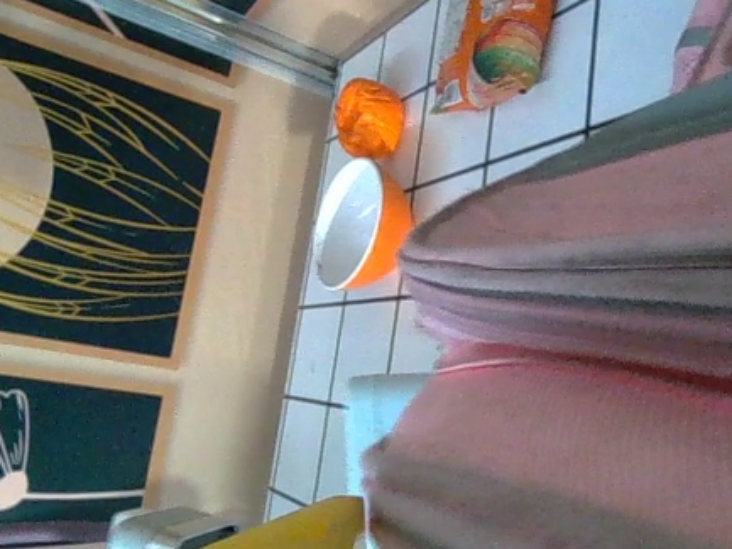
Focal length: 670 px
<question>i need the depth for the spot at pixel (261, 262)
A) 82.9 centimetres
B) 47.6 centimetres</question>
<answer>A) 82.9 centimetres</answer>
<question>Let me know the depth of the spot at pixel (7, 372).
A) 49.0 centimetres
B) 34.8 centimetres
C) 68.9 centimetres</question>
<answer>C) 68.9 centimetres</answer>
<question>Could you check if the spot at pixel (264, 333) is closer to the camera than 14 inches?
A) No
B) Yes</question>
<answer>A) No</answer>
